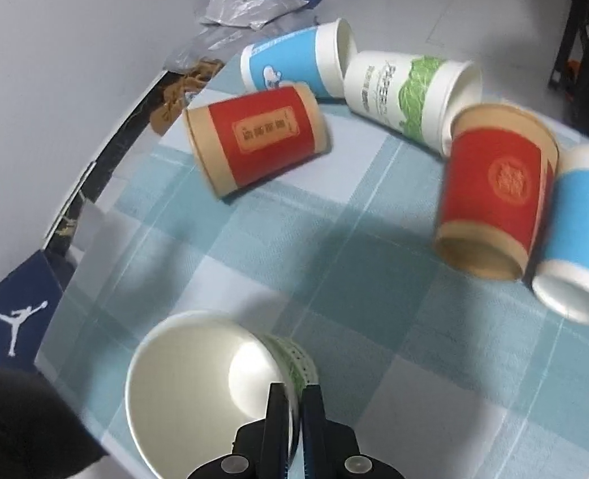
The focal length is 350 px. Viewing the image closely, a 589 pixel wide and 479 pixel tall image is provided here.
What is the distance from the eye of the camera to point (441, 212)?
6.74 inches

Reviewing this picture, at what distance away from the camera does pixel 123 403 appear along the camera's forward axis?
0.199 meters

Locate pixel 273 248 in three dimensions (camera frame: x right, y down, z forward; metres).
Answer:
(-0.013, 0.006, 0.221)

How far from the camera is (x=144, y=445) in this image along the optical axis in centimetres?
10.9

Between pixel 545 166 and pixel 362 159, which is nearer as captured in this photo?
pixel 545 166

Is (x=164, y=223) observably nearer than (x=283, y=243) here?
No

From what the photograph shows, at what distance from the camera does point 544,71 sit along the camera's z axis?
0.762m

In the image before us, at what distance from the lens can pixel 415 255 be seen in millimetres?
197

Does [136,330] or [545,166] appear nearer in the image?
[545,166]

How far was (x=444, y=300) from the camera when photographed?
0.592 feet

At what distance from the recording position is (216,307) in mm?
212

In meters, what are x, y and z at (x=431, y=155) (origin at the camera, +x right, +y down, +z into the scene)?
(0.094, -0.061, 0.226)

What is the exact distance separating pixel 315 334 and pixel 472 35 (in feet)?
3.797

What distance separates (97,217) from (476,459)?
32.38 inches

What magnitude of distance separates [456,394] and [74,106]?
1.046m

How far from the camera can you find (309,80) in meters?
0.236

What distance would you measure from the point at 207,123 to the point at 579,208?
210 mm

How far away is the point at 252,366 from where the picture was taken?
0.505 feet

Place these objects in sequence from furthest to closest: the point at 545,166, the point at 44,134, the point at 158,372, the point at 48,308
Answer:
the point at 44,134 → the point at 48,308 → the point at 545,166 → the point at 158,372

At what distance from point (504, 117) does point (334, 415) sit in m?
0.183

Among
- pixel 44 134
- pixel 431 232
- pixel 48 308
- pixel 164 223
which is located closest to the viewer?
pixel 431 232

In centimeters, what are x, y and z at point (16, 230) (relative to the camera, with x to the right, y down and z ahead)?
(-75.8, -6.5, 73.7)

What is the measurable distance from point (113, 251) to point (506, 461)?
0.307 metres
